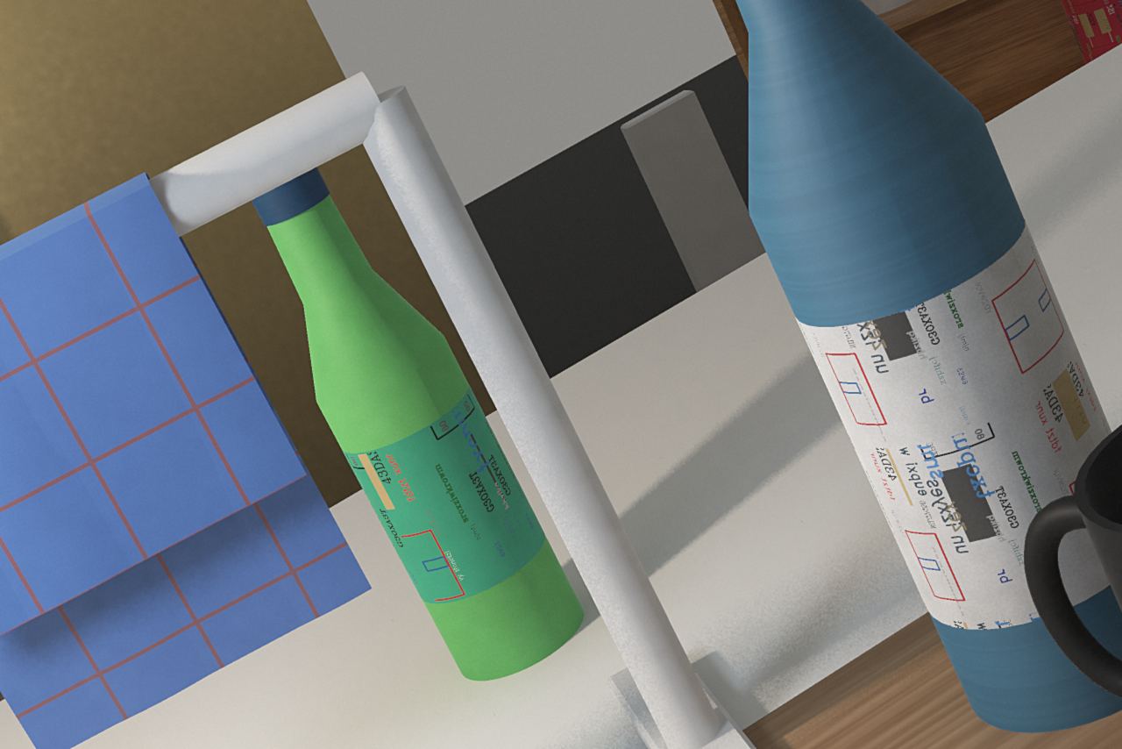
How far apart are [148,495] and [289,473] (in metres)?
0.045

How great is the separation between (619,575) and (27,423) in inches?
7.92

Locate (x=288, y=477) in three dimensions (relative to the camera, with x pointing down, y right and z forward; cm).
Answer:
(3.3, -8.7, 67.1)

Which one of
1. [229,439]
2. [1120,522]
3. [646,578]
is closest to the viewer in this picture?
[1120,522]

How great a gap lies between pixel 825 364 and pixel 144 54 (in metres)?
1.605

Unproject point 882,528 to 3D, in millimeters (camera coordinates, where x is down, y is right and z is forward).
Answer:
(63, 131, 857)

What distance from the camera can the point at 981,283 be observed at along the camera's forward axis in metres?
0.616

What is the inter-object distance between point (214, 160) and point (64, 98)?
1.526 metres

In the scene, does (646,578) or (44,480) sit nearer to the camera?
(44,480)

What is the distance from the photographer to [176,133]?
7.072 ft

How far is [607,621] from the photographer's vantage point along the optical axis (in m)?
0.718

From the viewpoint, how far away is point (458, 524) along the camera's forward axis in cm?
86.7

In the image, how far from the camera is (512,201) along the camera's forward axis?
196.17 inches

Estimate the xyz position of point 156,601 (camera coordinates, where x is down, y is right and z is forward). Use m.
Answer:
(0.076, -0.136, 0.703)

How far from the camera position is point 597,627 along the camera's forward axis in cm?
89.3

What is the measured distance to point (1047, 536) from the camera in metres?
0.601

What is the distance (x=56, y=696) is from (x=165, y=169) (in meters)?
1.507

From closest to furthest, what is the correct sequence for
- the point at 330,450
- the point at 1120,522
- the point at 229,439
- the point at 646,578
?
the point at 1120,522 → the point at 229,439 → the point at 646,578 → the point at 330,450

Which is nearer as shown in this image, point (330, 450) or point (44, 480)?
point (44, 480)

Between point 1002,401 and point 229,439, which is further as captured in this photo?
point 229,439

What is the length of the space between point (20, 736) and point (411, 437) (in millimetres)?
363

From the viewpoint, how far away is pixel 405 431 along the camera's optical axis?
854 mm

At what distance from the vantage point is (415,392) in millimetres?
853
